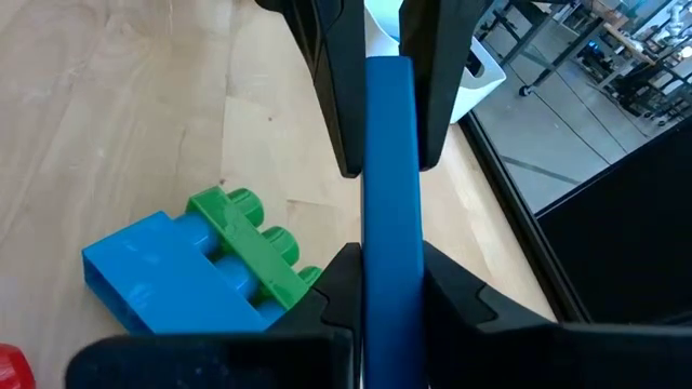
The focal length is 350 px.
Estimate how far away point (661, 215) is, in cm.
106.4
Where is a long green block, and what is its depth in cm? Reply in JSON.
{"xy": [243, 239], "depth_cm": 18.4}
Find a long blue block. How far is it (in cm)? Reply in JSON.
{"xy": [393, 231], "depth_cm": 8.6}
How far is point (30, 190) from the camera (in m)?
0.18
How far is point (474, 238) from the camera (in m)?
0.34
